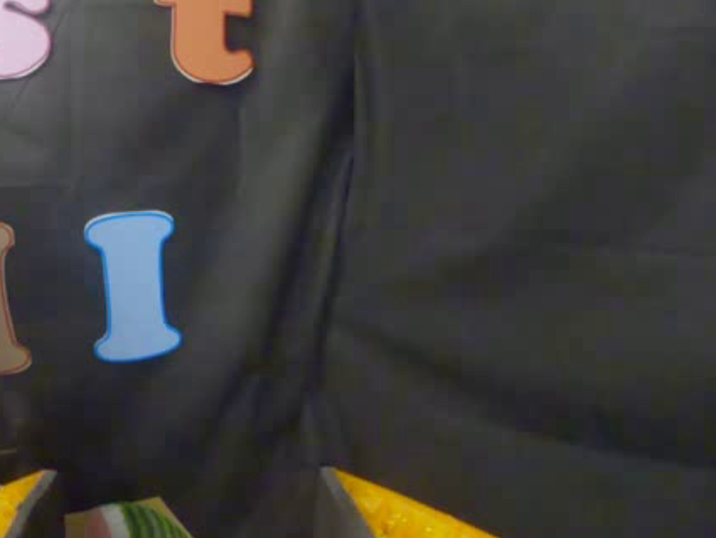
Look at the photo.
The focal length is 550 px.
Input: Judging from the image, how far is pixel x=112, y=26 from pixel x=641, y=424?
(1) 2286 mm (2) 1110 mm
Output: (2) 1110 mm
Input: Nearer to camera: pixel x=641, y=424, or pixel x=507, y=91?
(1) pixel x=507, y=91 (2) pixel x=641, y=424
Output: (2) pixel x=641, y=424
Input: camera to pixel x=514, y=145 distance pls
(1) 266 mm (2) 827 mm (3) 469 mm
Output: (2) 827 mm
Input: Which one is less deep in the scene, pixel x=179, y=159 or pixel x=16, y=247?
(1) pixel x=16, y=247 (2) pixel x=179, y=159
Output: (1) pixel x=16, y=247
